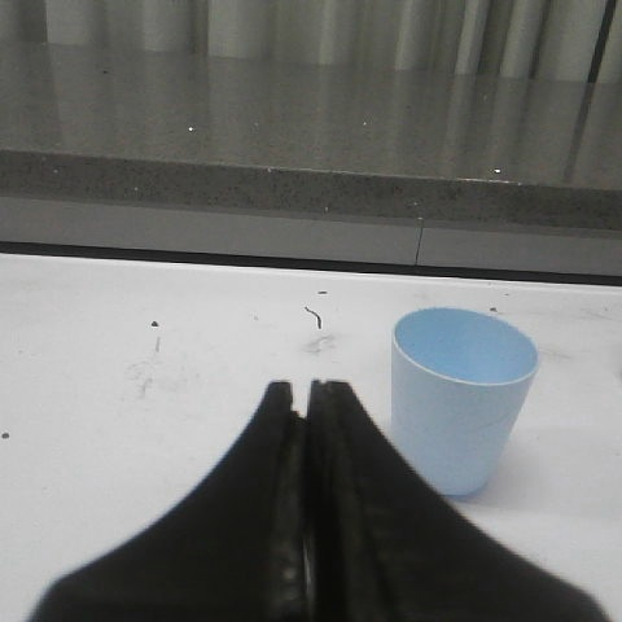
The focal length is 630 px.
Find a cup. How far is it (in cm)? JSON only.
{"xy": [464, 366], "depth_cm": 37.2}
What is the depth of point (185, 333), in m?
0.48
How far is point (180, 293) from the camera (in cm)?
53.1
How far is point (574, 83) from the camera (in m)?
1.06
